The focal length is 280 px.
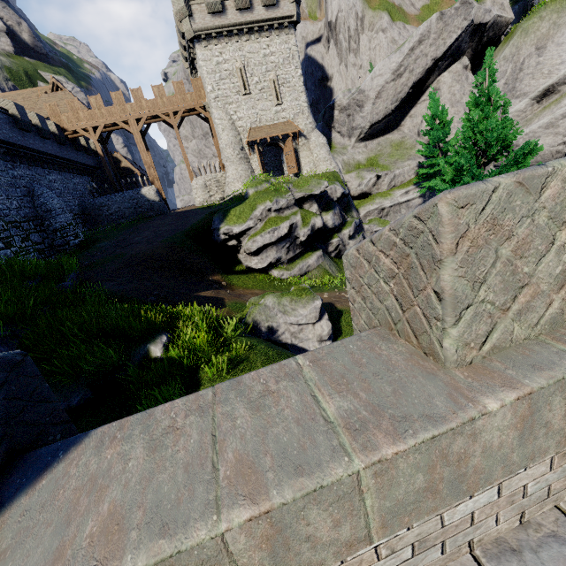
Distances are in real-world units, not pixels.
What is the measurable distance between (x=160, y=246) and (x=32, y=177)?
14.2 metres

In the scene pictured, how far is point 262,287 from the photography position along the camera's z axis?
1795cm

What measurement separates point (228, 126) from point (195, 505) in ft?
106

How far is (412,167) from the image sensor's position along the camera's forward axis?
32781mm

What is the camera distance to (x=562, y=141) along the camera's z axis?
27.1 meters

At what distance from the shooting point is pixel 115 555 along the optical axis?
1.12 m

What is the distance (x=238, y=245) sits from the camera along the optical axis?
18.6 metres

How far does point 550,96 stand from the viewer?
2764 centimetres

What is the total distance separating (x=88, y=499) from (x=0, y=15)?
112m

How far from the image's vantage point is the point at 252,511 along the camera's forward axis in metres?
1.15

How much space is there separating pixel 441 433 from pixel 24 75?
10063cm

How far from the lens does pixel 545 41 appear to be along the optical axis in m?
27.2

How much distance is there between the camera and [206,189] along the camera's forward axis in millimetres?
31875

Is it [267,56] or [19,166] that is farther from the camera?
[267,56]

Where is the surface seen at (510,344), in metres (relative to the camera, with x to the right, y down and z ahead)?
(1.33, 0.36, 1.66)

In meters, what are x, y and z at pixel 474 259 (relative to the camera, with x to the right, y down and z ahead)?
(0.95, -0.12, 1.41)

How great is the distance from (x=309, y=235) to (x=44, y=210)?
20.4 metres

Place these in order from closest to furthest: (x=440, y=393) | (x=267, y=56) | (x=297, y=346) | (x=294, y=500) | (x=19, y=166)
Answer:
(x=294, y=500)
(x=440, y=393)
(x=297, y=346)
(x=19, y=166)
(x=267, y=56)

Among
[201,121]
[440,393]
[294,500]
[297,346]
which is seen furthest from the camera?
[201,121]

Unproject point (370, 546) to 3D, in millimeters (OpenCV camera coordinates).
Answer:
(436, 1305, 1403)

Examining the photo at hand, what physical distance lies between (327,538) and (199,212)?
2577 centimetres

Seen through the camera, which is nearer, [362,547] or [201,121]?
[362,547]

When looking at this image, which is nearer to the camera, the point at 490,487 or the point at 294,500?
the point at 294,500
